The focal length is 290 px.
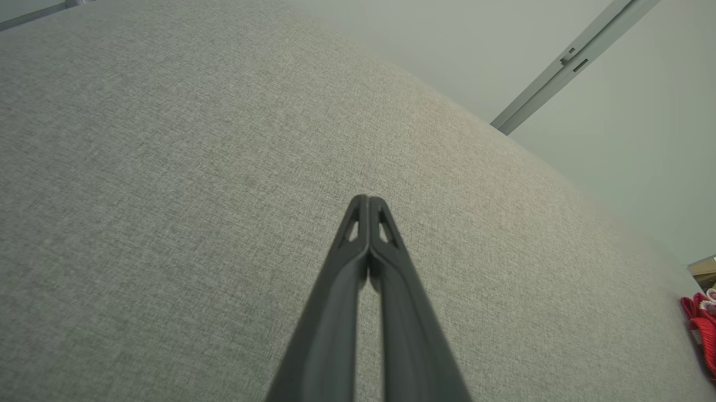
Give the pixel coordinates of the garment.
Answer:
(712, 334)

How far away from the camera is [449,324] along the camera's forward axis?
0.186 m

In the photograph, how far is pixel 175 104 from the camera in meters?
0.178

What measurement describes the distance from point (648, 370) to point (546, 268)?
0.444 feet

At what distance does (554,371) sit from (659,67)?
0.706 m

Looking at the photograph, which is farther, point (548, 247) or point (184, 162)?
point (548, 247)

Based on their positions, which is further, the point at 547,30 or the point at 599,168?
the point at 599,168

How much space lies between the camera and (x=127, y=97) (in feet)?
0.544

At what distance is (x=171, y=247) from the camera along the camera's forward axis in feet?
0.446

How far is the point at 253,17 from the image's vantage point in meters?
0.272

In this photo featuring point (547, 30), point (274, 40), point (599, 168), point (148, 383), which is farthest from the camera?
point (599, 168)

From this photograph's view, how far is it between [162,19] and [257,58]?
7.7 cm

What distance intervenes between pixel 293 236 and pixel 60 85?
15.9 cm

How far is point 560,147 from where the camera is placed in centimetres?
73.5

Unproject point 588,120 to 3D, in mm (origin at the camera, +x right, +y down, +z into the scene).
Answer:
(548, -193, 665)

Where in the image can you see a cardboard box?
[708, 273]

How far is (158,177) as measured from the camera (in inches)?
5.89

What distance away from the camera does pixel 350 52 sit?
0.326 metres

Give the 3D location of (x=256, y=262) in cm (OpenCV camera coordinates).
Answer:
(-5.3, 3.2, 15.1)
